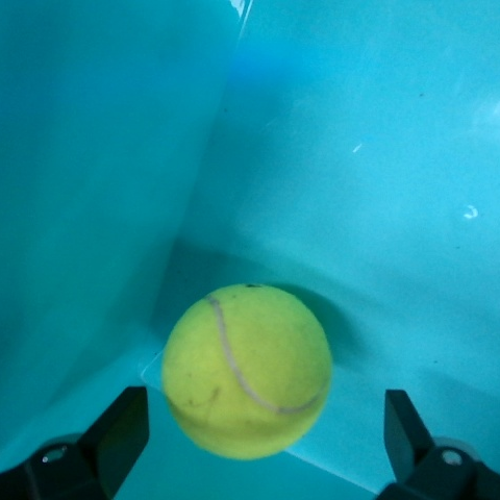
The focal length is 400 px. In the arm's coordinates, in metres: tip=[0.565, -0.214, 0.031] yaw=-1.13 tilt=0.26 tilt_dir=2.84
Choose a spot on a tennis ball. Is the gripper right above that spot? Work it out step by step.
Tennis ball: at (246, 365)
Where the gripper would land: (269, 398)
Error right in the image ≈ -0.003 m
Error up in the image ≈ 0.027 m
Image right, in the arm's axes = (cos(yaw), sin(yaw)) = (cos(-1.13), sin(-1.13)) = (0.427, -0.904)
Image up, in the arm's axes = (-sin(yaw), cos(yaw)) = (0.904, 0.427)
Move = error right * image right + error up * image up = -0.003 * (0.427, -0.904) + 0.027 * (0.904, 0.427) = (0.023, 0.014) m
Target = tip + move = (0.565, -0.214) + (0.023, 0.014) = (0.588, -0.200) m
Distance to move = sqrt(0.023^2 + 0.014^2) = 0.027 m
Lined up (within 0.02 m)? 0.027 >= 0.02, so no
